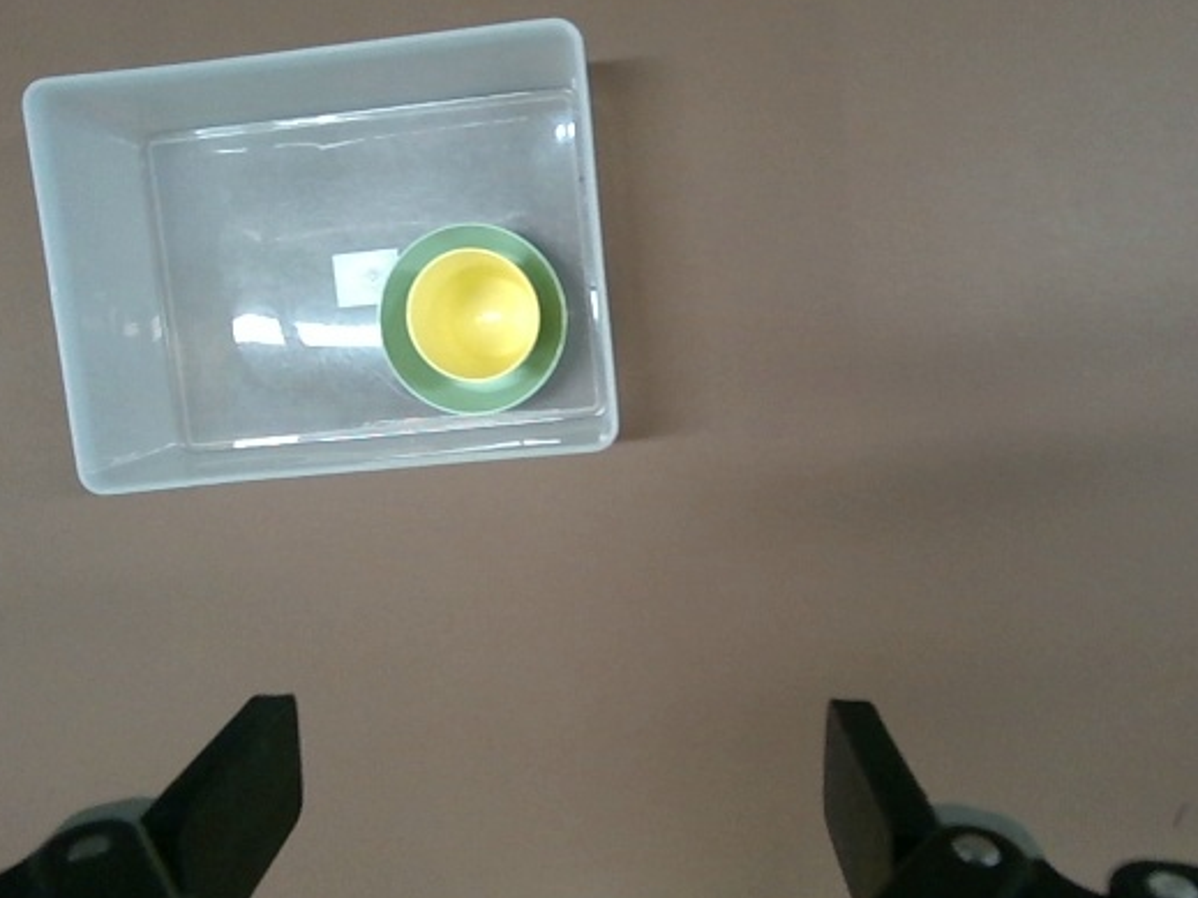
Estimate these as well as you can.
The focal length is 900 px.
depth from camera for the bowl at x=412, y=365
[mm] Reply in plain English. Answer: Looking through the camera, the bowl at x=412, y=365 is about 580 mm away.
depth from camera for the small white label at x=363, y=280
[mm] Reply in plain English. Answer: Looking through the camera, the small white label at x=363, y=280 is about 610 mm away.
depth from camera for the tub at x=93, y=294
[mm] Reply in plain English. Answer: Looking through the camera, the tub at x=93, y=294 is about 551 mm away.
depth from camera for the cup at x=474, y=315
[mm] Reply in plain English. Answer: Looking through the camera, the cup at x=474, y=315 is about 573 mm away.
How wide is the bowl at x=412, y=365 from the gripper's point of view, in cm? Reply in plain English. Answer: The real-world width of the bowl at x=412, y=365 is close to 12.0 cm.
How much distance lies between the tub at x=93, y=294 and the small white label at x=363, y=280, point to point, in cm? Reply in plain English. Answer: The vector from the tub at x=93, y=294 to the small white label at x=363, y=280 has a length of 16.4 cm.
